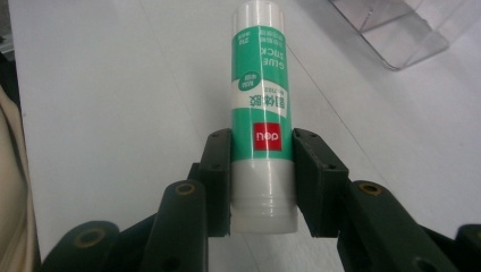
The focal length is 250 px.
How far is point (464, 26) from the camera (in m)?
0.171
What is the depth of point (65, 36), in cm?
20.2
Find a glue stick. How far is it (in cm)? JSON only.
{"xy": [264, 207], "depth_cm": 7.9}
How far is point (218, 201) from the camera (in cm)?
7.1
